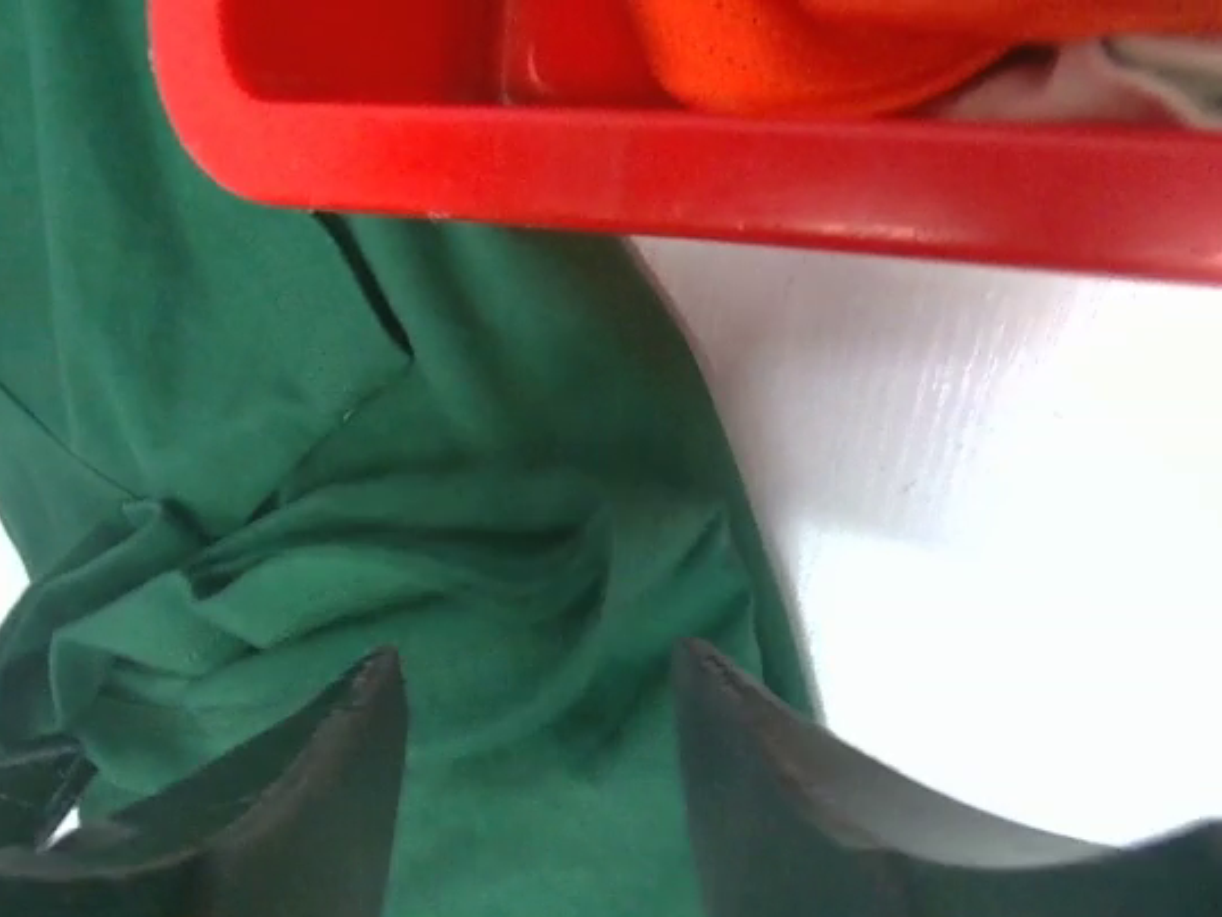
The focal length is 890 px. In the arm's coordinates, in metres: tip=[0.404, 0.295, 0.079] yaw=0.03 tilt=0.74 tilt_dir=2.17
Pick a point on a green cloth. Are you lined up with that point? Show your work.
Green cloth: pixel (274, 442)
Going straight down, the gripper lands at: (621, 597)
Offset right in the picture ≈ -0.096 m
Offset up in the picture ≈ 0.025 m
Picture right, in the arm's axes = (cos(yaw), sin(yaw)) = (cos(0.03), sin(0.03)) = (1.000, 0.030)
Picture up, in the arm's axes = (-sin(yaw), cos(yaw)) = (-0.030, 1.000)
Move = offset right × picture right + offset up × picture up = -0.096 × (1.000, 0.030) + 0.025 × (-0.030, 1.000) = (-0.097, 0.022) m
New position = tip + move = (0.404, 0.295) + (-0.097, 0.022) = (0.307, 0.317) m
Distance to move = √((-0.097)² + 0.022²) = 0.099 m
Lined up (within 0.02 m)? 0.099 ≥ 0.02, so no
